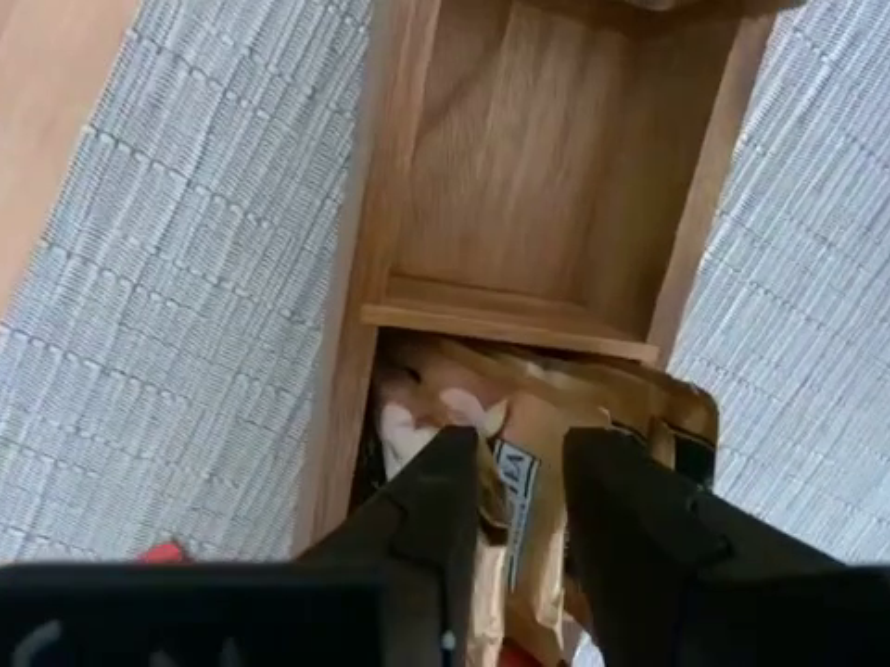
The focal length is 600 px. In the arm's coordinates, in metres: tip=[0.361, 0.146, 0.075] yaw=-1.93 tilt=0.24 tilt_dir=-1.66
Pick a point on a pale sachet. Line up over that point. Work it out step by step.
Pale sachet: pixel (581, 412)
Where the gripper would land: (511, 427)
Offset right in the image: about 0.014 m
Offset up in the image: about 0.003 m
Image right, in the arm's axes = (cos(yaw), sin(yaw)) = (cos(-1.93), sin(-1.93)) = (-0.352, -0.936)
Image up, in the arm's axes = (-sin(yaw), cos(yaw)) = (0.936, -0.352)
Move = offset right * image right + offset up * image up = 0.014 * (-0.352, -0.936) + 0.003 * (0.936, -0.352) = (-0.002, -0.014) m
Goal = tip + move = (0.361, 0.146) + (-0.002, -0.014) = (0.359, 0.132) m
Distance to move = sqrt((-0.002)^2 + (-0.014)^2) = 0.014 m
Lined up already (within 0.02 m)? 0.014 < 0.02, so yes
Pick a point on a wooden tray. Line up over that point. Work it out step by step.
Wooden tray: pixel (534, 167)
Where the gripper would land: (511, 427)
Offset right in the image: about 0.023 m
Offset up in the image: about 0.047 m
Image right, in the arm's axes = (cos(yaw), sin(yaw)) = (cos(-1.93), sin(-1.93)) = (-0.352, -0.936)
Image up, in the arm's axes = (-sin(yaw), cos(yaw)) = (0.936, -0.352)
Move = offset right * image right + offset up * image up = 0.023 * (-0.352, -0.936) + 0.047 * (0.936, -0.352) = (0.036, -0.038) m
Goal = tip + move = (0.361, 0.146) + (0.036, -0.038) = (0.397, 0.108) m
Distance to move = sqrt(0.036^2 + (-0.038)^2) = 0.052 m
Lined up already (within 0.02 m)? 0.052 >= 0.02, so no
